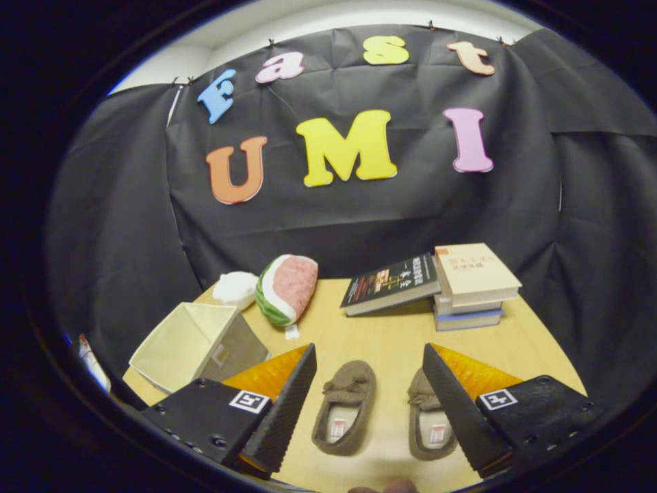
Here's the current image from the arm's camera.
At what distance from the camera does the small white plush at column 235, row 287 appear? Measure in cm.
Somewhere near 65.1 centimeters.
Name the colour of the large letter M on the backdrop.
The letter M is yellow.
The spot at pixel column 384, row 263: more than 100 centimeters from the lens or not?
No.
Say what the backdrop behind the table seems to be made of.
It seems to be made of fabric.
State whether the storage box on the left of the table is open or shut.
Open at the top
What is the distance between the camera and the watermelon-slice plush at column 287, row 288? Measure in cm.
57.3 centimeters or so.
